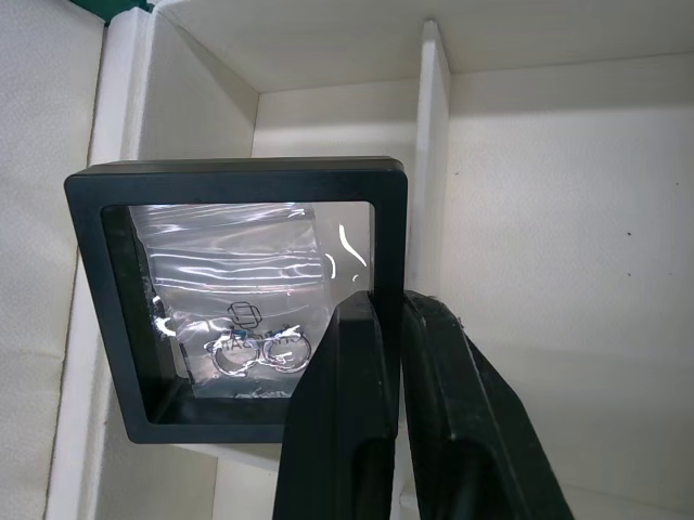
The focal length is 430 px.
### Depth to pixel (x=299, y=427), please. In inches, please.
2.5 in

### Checking: how far is pixel (x=485, y=404) from my camera right now? In inches, please.
2.5 in

### Can you tell me which is farther away, pixel (x=590, y=399) or pixel (x=500, y=405)?
pixel (x=590, y=399)

### Pixel (x=75, y=445) — depth? In inches, please.
5.0 in

### the depth at pixel (x=46, y=346)? In inches, please.
4.9 in

### What's the as-the-crow-flies distance from pixel (x=218, y=419) to pixel (x=500, y=405)? In inches, please.
3.0 in

### camera to pixel (x=218, y=419) distance pls
In inches, please.
4.4 in

